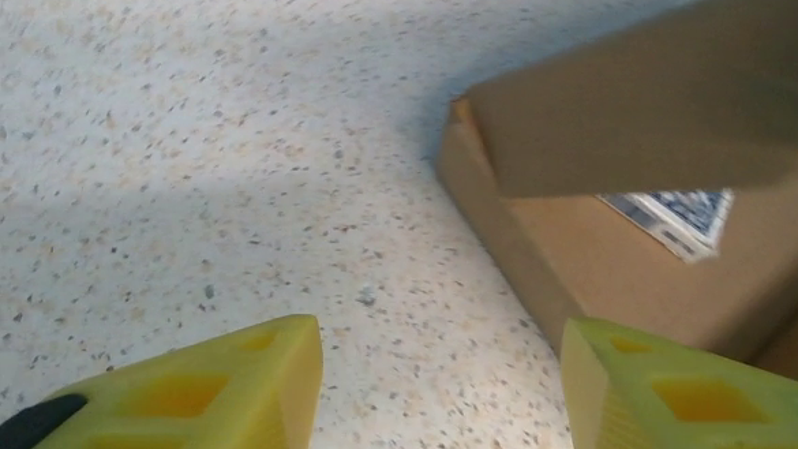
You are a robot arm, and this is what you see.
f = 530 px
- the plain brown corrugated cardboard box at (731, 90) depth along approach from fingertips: 57 mm
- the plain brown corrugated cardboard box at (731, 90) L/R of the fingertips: right
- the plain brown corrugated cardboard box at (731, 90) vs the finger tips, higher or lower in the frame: higher
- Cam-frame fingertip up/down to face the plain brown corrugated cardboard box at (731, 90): up
